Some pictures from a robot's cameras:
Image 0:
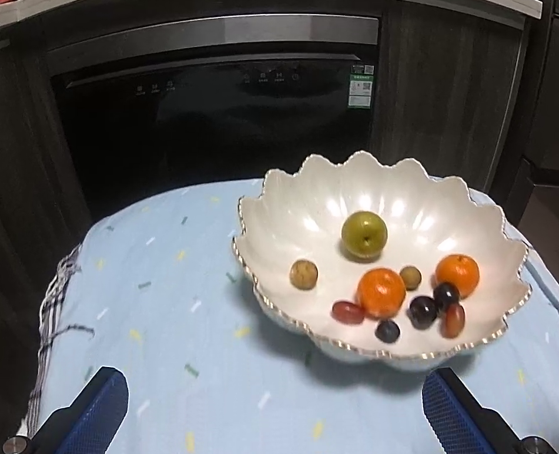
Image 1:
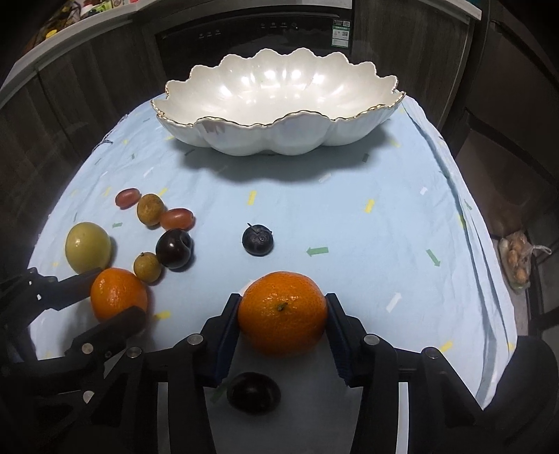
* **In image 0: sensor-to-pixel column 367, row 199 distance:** 16.8 in
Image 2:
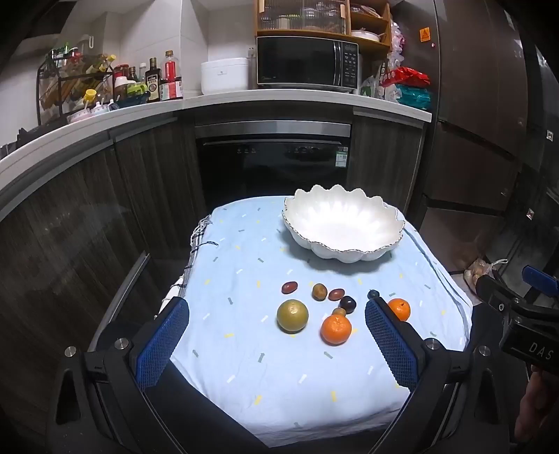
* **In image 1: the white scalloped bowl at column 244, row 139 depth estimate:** 5.7 in
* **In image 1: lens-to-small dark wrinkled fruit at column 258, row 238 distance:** 5.6 in
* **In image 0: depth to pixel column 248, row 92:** 23.8 in
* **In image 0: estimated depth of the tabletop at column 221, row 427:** 9.3 in
